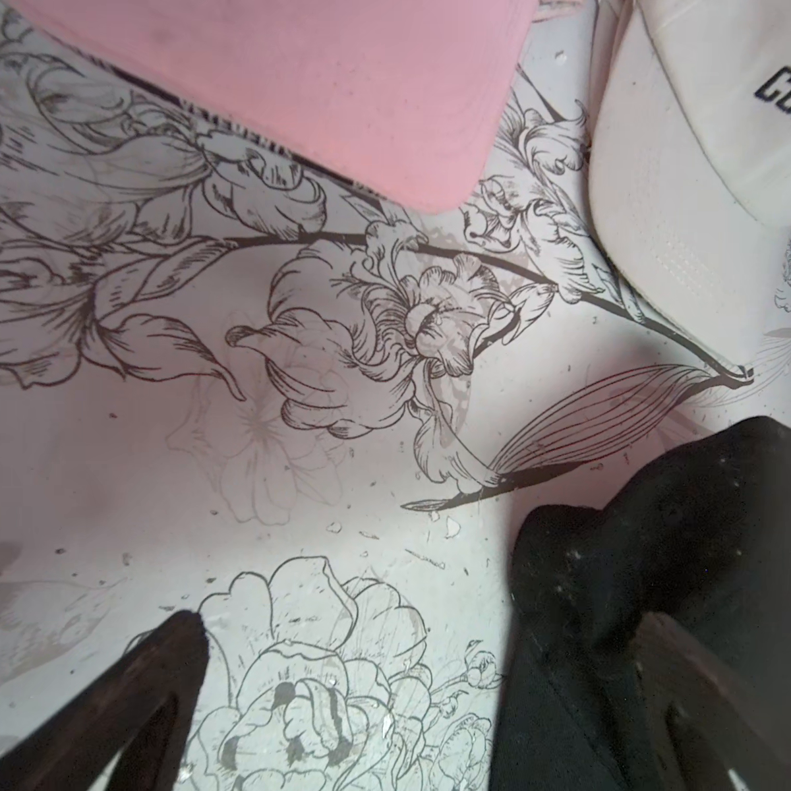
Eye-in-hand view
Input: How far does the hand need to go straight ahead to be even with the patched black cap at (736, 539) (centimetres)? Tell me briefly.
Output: Approx. 4.8 centimeters.
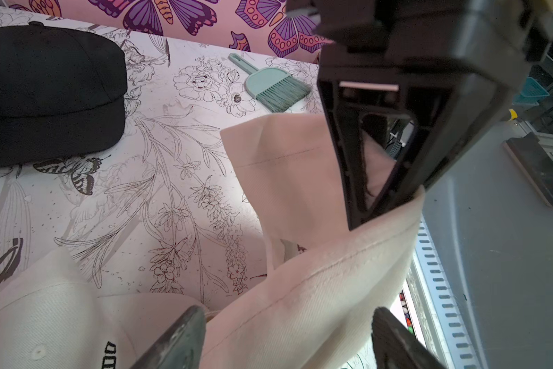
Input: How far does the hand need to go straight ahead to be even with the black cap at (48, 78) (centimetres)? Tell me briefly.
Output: Approx. 29.1 centimeters.
